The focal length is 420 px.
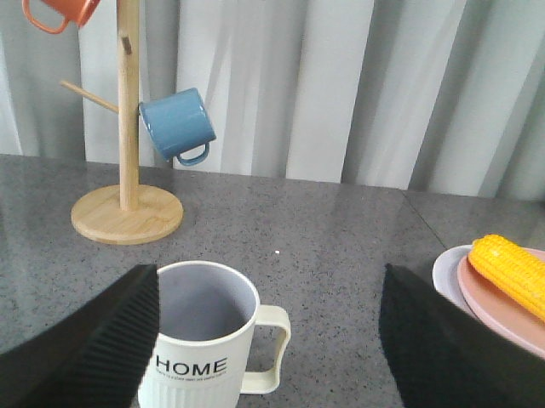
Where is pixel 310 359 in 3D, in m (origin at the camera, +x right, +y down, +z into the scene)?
(0.036, 0.148, 0.377)

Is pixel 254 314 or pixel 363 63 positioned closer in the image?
pixel 254 314

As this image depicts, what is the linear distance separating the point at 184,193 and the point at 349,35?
33.0 centimetres

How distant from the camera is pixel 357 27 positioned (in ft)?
1.977

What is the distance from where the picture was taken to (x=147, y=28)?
1.987 feet

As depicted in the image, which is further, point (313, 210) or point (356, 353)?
point (313, 210)

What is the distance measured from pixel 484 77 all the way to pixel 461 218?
22.2 centimetres

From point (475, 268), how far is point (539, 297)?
72 mm

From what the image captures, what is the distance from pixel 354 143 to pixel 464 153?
0.187 meters

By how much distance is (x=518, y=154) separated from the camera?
741 millimetres

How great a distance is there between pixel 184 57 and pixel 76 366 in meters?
0.596

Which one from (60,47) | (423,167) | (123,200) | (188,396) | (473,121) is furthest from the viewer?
(423,167)

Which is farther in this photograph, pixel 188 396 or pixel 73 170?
pixel 73 170

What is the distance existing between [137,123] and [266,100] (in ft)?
0.750

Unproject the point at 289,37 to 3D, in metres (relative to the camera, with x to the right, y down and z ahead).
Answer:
(0.028, -0.231, 0.620)

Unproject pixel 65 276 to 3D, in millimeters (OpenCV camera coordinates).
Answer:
(-203, 83, 422)

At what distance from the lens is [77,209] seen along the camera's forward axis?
0.512 metres

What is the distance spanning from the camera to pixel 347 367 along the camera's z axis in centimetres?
37.3

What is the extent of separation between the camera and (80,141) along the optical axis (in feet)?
2.213

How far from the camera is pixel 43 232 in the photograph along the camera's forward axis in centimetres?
48.0

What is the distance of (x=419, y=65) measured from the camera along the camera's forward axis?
62.3 centimetres

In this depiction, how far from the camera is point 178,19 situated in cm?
60.8

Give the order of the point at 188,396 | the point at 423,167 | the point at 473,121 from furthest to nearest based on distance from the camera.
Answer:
the point at 423,167, the point at 473,121, the point at 188,396
